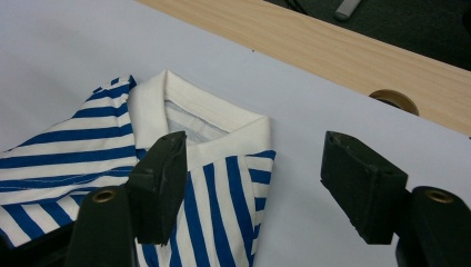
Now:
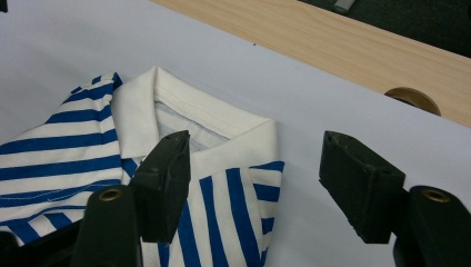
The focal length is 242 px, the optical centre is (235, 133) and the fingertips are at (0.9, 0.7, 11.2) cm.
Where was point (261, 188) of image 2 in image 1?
[255, 172]
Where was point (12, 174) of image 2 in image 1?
[44, 160]
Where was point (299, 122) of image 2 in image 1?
[291, 119]
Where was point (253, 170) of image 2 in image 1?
[249, 158]
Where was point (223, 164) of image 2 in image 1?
[223, 153]
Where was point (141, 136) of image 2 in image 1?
[153, 130]
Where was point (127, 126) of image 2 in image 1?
[141, 121]
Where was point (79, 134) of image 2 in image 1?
[100, 127]
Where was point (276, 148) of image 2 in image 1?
[269, 140]
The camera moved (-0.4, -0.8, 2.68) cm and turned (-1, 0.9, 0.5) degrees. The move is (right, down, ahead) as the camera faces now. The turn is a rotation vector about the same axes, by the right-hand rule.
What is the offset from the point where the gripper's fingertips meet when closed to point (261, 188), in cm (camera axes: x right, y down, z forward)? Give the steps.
Same point in image 1: (255, 172)
Lens distortion: small
With the camera's turn undone = (255, 172) rotated by (1, -0.9, -0.5) degrees = (251, 167)
Parallax in y = 167 - 188 = -21 px
Pixels from centre = 167 - 133 = 34 px
Depth = (focal length * move down - pixels from centre * move ahead) / parallax = (242 * (-0.8) - 34 * 2.68) / (-21) = (-193.6 - 91.12) / (-21) = -284.72 / (-21) = 13.6 cm
Right of the camera = (x - centre x) * depth / focal length = (261 - 235) * 13.6 / 242 = 1.5 cm
Down from the camera = (y - centre y) * depth / focal length = (188 - 133) * 13.6 / 242 = 3.1 cm
Offset = (right, down, depth) - fingertips = (1.5, 3.1, 13.6) - (0.9, 0.7, 11.2) = (0.6, 2.4, 2.4) cm
Between the fingers? no
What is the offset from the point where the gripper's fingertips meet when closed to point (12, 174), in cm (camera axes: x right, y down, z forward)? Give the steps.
Same point in image 1: (44, 160)
Lens distortion: small
With the camera's turn undone = (44, 160) rotated by (1, -0.9, -0.5) degrees = (38, 158)
Parallax in x = 38 - 12 = 26 px
Pixels from centre = 38 - 235 = -197 px
Depth = (focal length * move right - pixels from centre * move ahead) / parallax = (242 * (-0.4) - (-197) * 2.68) / 26 = (-96.8 - (-527.96)) / 26 = 431.16 / 26 = 16.6 cm
Right of the camera = (x - centre x) * depth / focal length = (12 - 235) * 16.6 / 242 = -15.3 cm
Down from the camera = (y - centre y) * depth / focal length = (174 - 133) * 16.6 / 242 = 2.8 cm
Offset = (right, down, depth) - fingertips = (-15.3, 2.8, 16.6) - (0.9, 0.7, 11.2) = (-16.2, 2.1, 5.4) cm
Between the fingers? no
